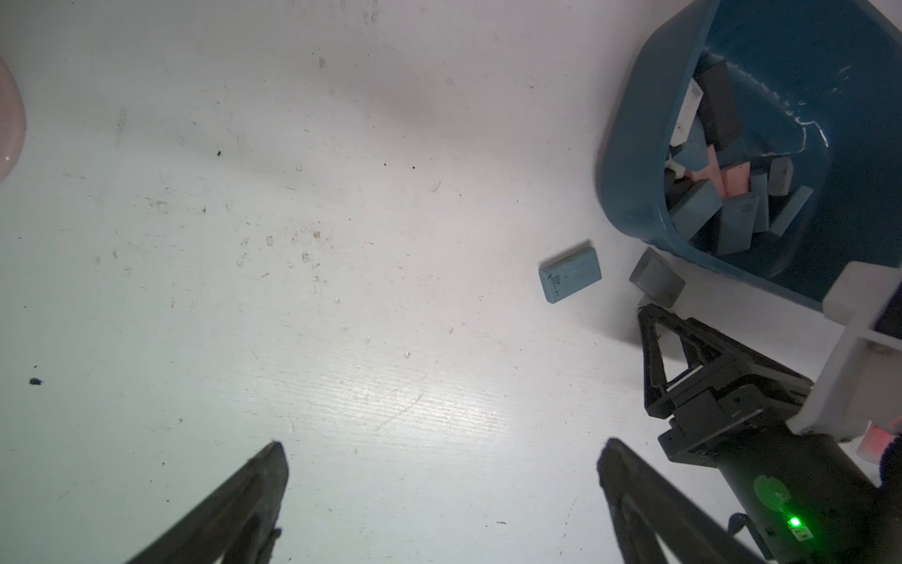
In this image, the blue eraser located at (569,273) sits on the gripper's right.
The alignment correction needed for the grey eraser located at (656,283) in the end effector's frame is 0.172 m right and 0.032 m down.
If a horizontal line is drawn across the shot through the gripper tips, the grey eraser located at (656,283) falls above it.
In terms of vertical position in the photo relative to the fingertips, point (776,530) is further down.
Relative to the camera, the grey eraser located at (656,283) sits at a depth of 0.259 m.
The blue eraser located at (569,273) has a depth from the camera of 0.235 m.
